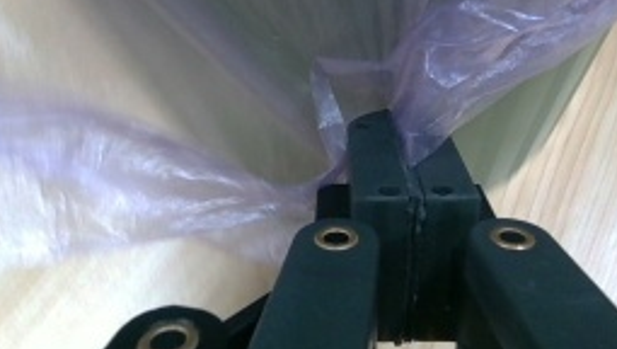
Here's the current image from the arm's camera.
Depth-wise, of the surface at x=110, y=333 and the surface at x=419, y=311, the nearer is the surface at x=419, y=311.
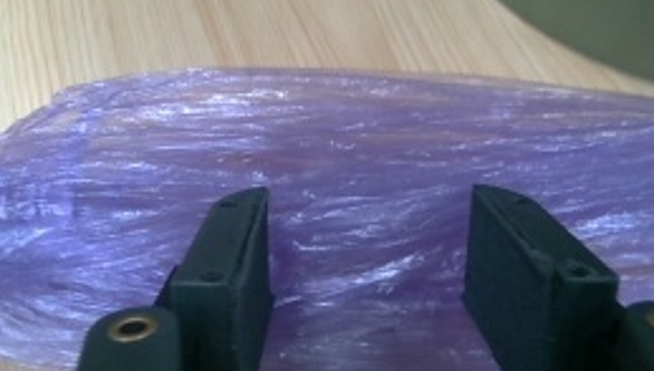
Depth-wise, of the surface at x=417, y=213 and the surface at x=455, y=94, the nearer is the surface at x=417, y=213.
